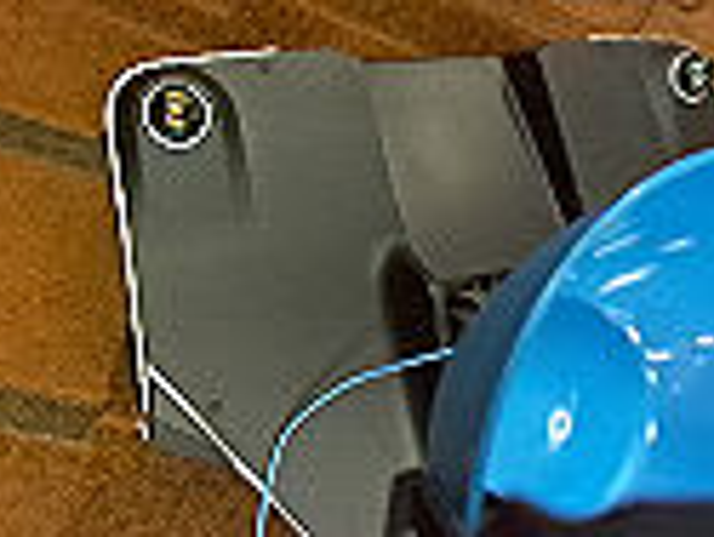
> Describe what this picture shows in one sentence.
A shiny blue rounded object sits partly in view at the right, over a dark grey plate with round fittings at its corners, with a brown surface behind.
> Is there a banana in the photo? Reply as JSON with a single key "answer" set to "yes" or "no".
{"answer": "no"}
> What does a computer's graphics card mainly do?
Renders images for display
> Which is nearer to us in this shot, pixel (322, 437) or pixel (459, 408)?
Closer: pixel (459, 408)
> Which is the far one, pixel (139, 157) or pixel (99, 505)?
I think pixel (99, 505).
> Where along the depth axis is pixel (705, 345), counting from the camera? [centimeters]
Depth: 18.4 cm.
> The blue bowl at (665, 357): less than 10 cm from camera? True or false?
false
